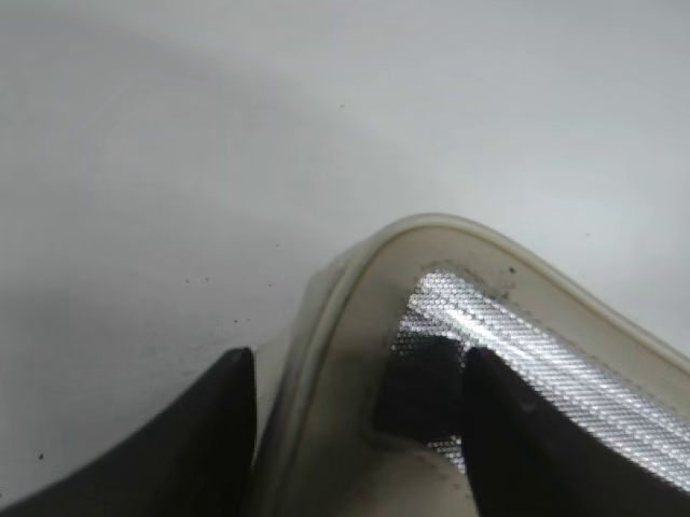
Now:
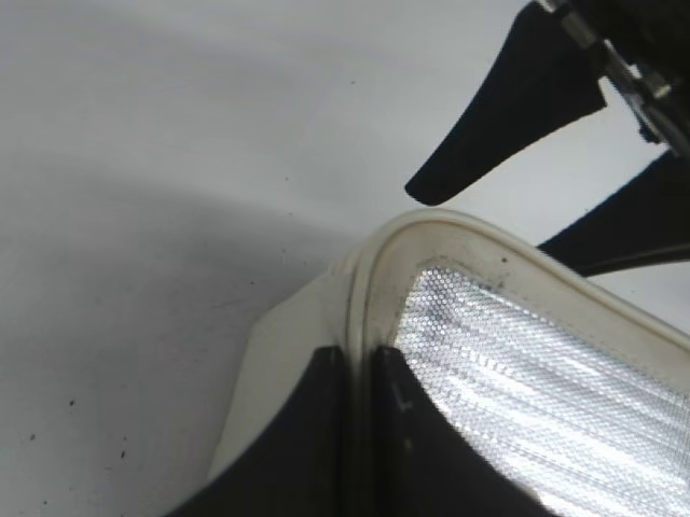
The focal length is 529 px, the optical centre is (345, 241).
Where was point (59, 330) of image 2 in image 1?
[30, 352]
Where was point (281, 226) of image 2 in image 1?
[271, 237]
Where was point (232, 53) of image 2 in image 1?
[217, 54]
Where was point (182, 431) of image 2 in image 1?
hidden
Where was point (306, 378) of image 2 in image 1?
on the gripper
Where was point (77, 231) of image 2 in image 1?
[49, 244]
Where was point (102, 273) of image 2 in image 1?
[77, 289]
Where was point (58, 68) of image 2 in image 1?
[32, 71]
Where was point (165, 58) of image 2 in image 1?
[146, 60]
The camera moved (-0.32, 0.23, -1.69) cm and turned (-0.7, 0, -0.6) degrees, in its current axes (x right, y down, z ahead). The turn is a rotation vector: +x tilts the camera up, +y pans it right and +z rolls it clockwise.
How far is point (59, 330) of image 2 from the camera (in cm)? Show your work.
Same point in image 1: (30, 352)
Lens distortion: small
Corrected for the turn = (30, 352) rotated by (0.7, 0, 0.6) degrees = (30, 342)
Parallax in x = 30 - 59 = -29 px
Pixels from centre = 30 - 345 = -315 px
Depth = (focal length · move right - pixels from centre · move ahead) / parallax = (529 · (-0.32) - (-315) · (-1.69)) / (-29) = (-169.28 - 532.35) / (-29) = -701.63 / (-29) = 24.2 cm
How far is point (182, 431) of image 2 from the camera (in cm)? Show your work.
Same point in image 1: hidden, so can't triangulate
Depth by eye ≈ 24.1 cm
